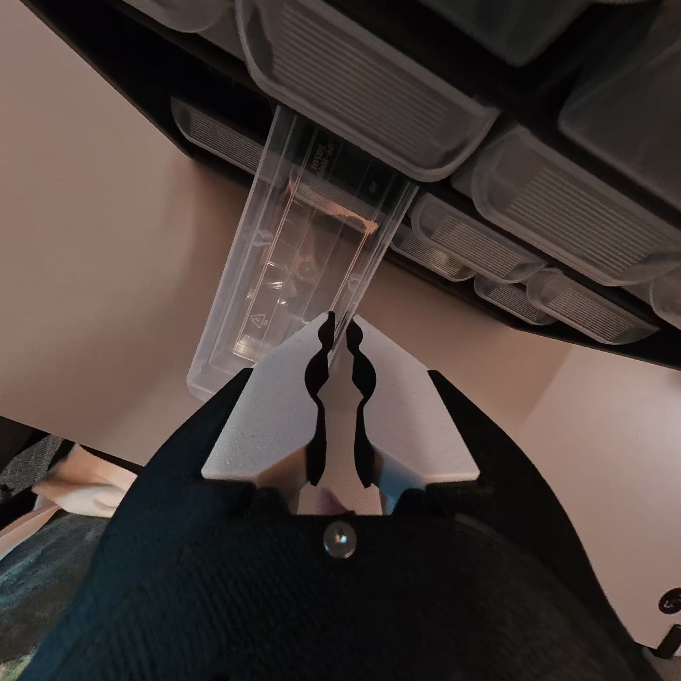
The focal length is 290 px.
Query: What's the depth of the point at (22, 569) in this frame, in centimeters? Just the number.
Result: 23.6
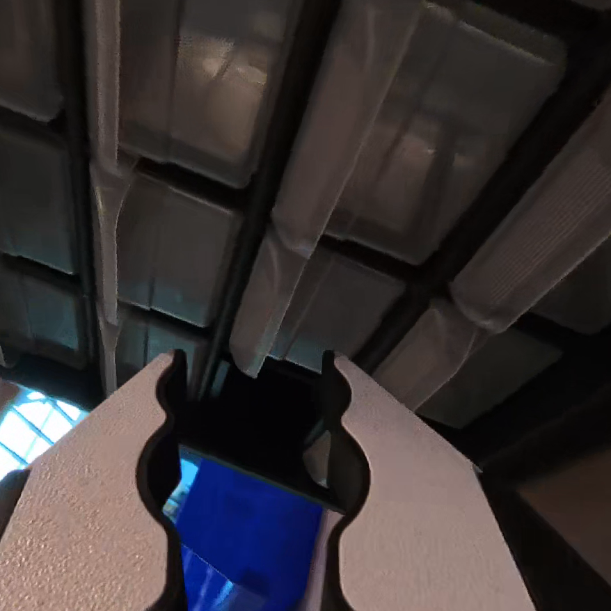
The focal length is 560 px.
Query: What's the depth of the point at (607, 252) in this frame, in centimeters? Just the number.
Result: 12.8
